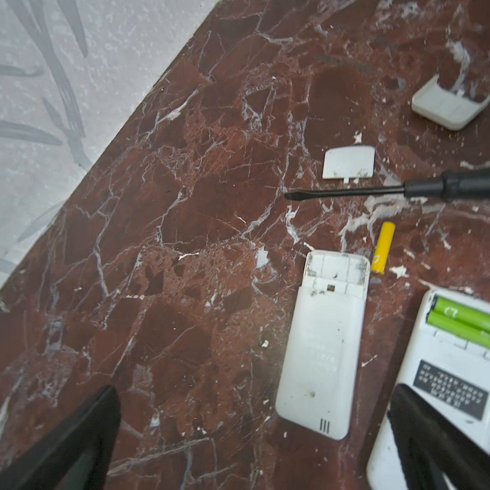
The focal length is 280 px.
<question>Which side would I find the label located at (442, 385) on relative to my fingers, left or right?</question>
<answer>It's right for the label located at (442, 385).</answer>
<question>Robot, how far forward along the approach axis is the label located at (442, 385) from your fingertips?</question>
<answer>5.6 centimetres along the approach axis.</answer>
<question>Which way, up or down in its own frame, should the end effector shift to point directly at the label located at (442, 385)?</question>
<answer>It's down in the gripper's frame.</answer>
